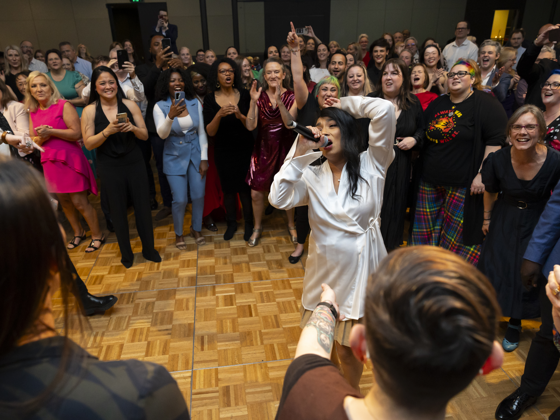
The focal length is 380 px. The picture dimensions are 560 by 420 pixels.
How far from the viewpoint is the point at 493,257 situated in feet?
7.81

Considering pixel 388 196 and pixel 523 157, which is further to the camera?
pixel 388 196

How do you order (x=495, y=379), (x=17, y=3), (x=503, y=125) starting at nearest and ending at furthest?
(x=495, y=379) < (x=503, y=125) < (x=17, y=3)

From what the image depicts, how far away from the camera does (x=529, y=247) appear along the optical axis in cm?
180

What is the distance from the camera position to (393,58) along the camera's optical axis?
3.04 metres

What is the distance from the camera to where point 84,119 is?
9.71 ft

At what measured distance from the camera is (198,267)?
3312 millimetres

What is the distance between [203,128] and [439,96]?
2045mm

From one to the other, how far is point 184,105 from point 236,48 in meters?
3.88

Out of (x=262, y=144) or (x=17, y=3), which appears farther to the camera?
(x=17, y=3)

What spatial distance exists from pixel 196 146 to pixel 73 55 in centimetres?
403

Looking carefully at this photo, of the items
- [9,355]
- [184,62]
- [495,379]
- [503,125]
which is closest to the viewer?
[9,355]

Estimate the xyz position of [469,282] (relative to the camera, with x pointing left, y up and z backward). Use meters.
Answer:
(-0.31, -0.12, -0.62)

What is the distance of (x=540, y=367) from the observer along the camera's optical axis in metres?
1.85

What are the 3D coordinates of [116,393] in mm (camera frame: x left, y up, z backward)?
(266, -300, -611)

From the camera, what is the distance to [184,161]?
3452mm

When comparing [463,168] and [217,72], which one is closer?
[463,168]

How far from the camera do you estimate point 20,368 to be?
570mm

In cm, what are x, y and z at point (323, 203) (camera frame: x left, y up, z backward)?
(-20, 3, -173)

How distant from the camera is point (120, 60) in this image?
371 cm

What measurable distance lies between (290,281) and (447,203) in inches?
53.3

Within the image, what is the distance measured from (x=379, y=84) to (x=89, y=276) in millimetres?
2881

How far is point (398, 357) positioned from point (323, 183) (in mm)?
1214
